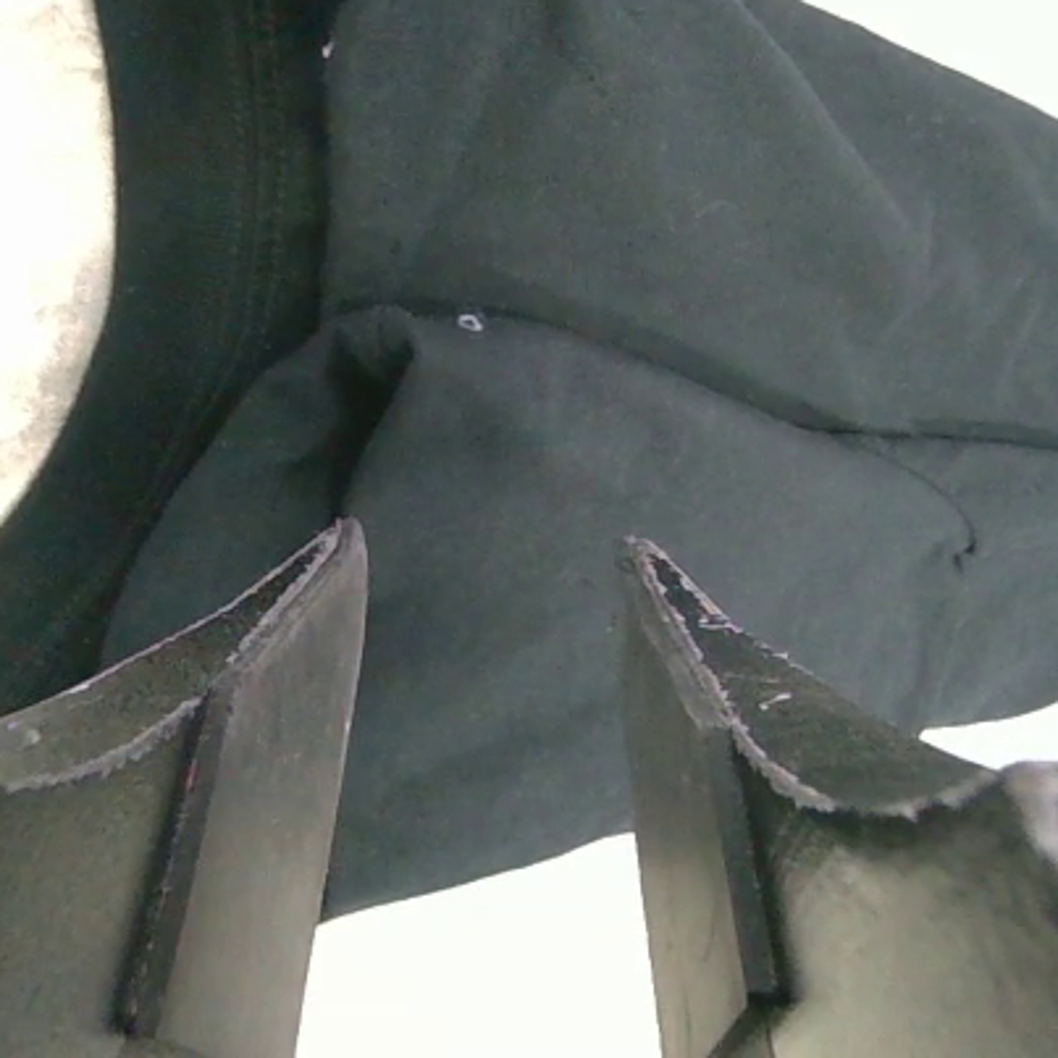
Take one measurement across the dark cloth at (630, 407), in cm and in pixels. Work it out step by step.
Real size ~ 21.9 cm
Endpoints: (418, 894), (806, 7)
Size in the image = sqrt((806 - 418)**2 + (894 - 7)**2) = 968 px
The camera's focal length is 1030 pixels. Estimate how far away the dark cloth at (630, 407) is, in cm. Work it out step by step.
Distance = focal length * real size / size in the image = 1030 * 21.9 / 968 = 23.3 cm
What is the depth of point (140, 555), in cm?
18.8
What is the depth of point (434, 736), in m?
0.234
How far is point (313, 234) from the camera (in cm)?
17.7
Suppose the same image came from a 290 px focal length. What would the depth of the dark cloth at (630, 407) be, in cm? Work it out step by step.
Distance = focal length * real size / size in the image = 290 * 21.9 / 968 = 6.6 cm
